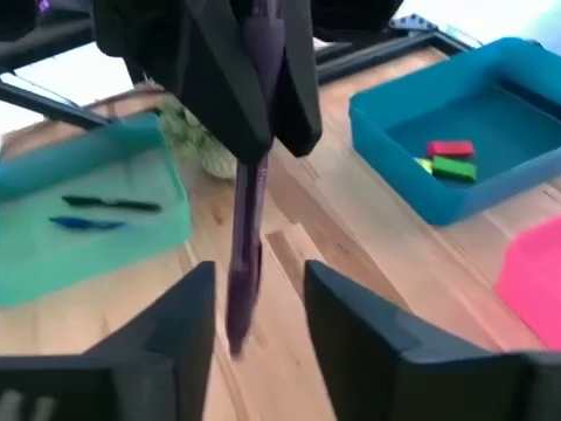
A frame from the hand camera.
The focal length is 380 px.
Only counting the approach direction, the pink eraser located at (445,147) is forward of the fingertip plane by 36.7 cm.
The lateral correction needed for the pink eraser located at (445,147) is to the right.
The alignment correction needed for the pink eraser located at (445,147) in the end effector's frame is 25.6 cm right and 3.4 cm down.
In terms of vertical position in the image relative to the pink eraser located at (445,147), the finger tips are further down.
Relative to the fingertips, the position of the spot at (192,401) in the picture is lower.
